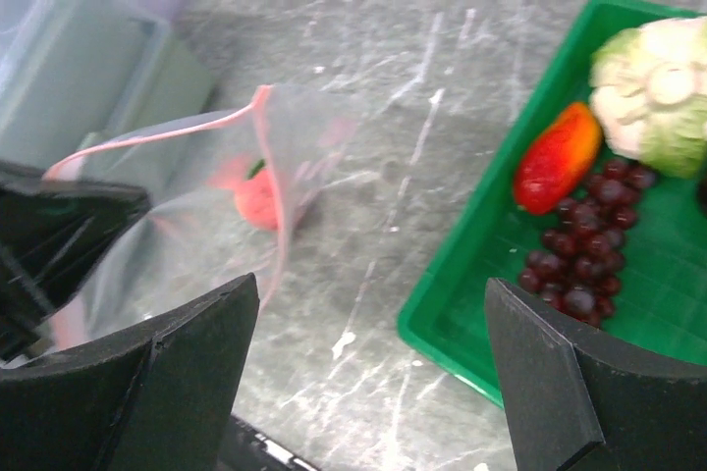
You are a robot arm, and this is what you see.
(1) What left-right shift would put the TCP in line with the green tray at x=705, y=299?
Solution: Should be 10.7 inches right.
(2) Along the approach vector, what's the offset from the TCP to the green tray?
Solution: Looks like 4.1 inches.
